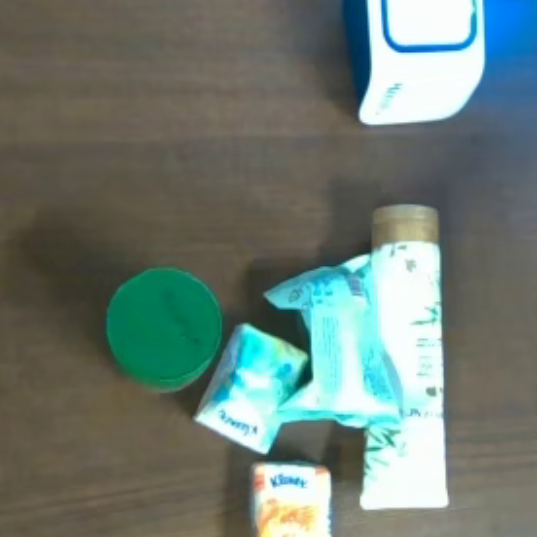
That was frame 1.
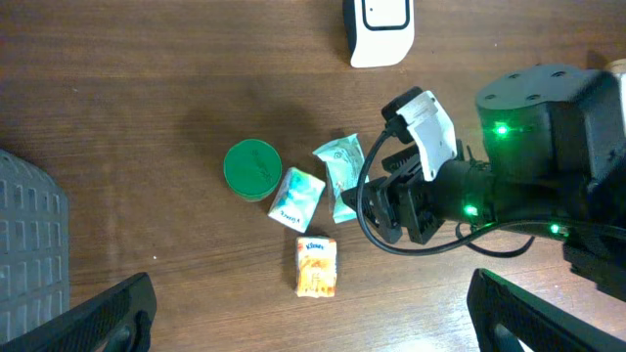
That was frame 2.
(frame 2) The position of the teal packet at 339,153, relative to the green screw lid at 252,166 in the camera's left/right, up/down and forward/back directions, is 10.4 cm to the right, 2.0 cm up and 5.9 cm forward.
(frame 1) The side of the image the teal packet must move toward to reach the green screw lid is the left.
